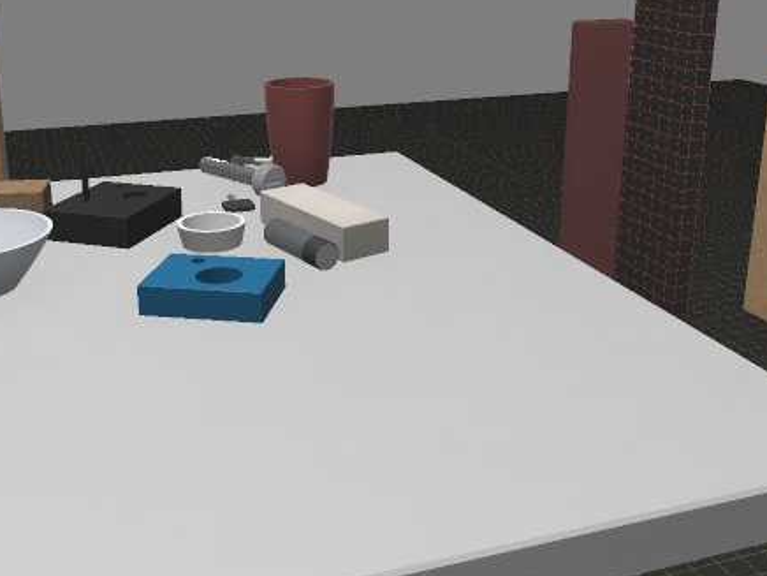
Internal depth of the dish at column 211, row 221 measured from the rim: 0.6 inches
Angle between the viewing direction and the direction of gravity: 69°
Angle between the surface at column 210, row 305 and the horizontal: 90°
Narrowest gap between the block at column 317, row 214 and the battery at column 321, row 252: 0.3 inches
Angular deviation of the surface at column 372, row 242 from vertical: 0°
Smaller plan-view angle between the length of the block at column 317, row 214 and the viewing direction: 37°
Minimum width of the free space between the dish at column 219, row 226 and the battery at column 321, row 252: 0.6 inches
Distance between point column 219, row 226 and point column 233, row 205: 2.8 inches
